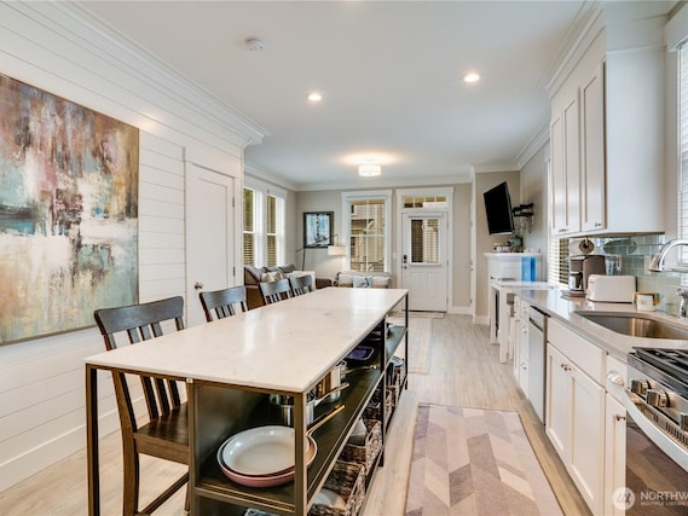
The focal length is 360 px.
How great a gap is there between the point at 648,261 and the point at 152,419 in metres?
2.78

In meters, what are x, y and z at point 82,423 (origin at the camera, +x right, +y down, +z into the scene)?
(-1.66, 1.05, 2.26)

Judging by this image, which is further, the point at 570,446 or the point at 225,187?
the point at 225,187

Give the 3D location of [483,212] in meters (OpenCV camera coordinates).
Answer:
(2.36, -0.78, 6.18)

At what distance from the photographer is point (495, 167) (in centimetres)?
602

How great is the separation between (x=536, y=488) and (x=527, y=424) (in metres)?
0.77

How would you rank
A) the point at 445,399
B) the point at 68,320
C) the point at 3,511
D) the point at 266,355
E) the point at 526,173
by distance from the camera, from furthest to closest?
the point at 526,173, the point at 445,399, the point at 68,320, the point at 3,511, the point at 266,355

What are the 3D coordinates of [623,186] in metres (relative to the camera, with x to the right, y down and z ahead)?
(1.60, -0.41, 2.10)

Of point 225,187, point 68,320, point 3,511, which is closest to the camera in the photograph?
point 3,511

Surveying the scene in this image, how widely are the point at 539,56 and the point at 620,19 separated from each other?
66cm

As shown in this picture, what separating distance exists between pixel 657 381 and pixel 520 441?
1.58m

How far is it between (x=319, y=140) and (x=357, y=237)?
330 cm

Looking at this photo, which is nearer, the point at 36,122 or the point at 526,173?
the point at 36,122

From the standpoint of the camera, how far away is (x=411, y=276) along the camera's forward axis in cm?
738

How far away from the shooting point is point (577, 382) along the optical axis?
1.74 meters

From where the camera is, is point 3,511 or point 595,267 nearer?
point 3,511

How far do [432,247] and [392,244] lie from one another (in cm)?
80

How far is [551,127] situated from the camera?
3093mm

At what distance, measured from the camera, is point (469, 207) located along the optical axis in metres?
6.99

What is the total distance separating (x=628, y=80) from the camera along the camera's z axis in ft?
6.82

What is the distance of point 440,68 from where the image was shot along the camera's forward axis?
2832 millimetres

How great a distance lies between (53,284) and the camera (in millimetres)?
2031

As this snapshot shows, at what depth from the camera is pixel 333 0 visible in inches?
81.1
